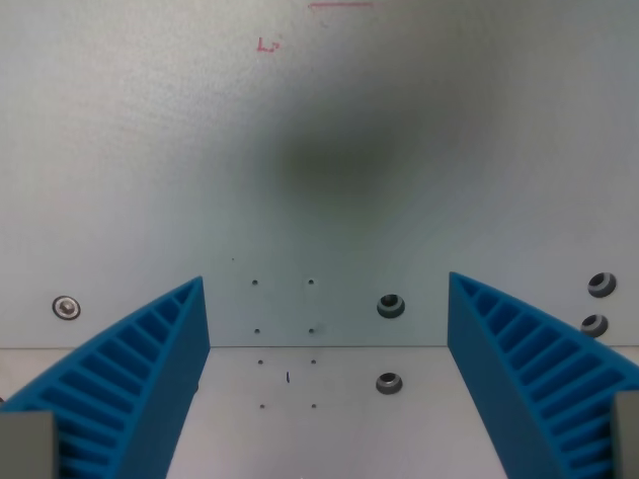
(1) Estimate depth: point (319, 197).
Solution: ~0.368 m
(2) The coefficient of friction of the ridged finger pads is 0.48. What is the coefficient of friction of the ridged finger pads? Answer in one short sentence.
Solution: The coefficient of friction of the finger pads is 0.48.
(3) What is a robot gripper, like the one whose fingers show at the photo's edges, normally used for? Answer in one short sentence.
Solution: It is used for grasping and holding objects.
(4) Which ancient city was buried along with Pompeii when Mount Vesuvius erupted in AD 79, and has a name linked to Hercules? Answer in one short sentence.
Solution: The city was Herculaneum.
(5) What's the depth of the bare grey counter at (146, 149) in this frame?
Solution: ~0.357 m
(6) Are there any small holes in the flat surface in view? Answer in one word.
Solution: Yes
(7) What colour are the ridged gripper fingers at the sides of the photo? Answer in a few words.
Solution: They are blue.
